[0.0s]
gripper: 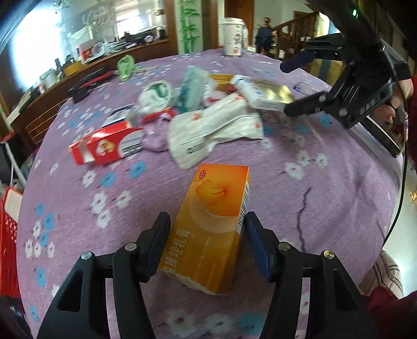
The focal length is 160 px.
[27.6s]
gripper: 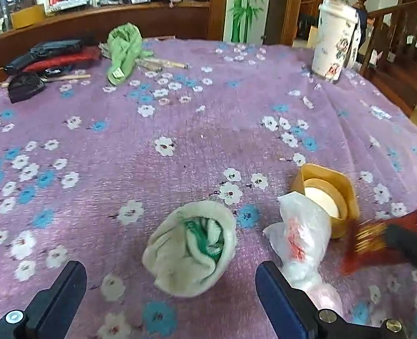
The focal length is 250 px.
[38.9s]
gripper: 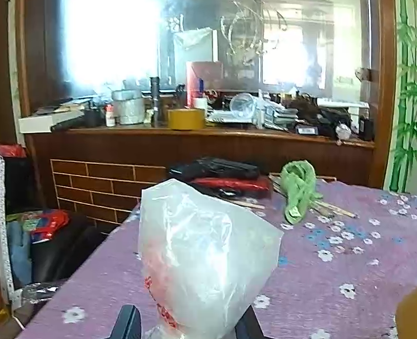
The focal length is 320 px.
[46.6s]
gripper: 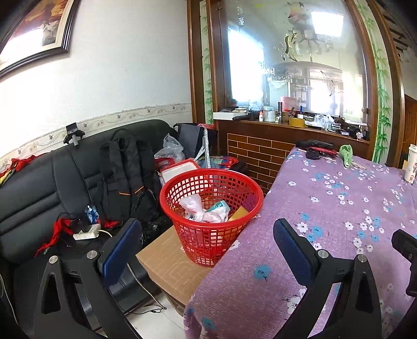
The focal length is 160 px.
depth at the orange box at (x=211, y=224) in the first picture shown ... 102 mm
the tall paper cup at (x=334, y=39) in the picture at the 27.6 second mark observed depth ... 443 mm
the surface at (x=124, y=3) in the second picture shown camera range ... 587 mm
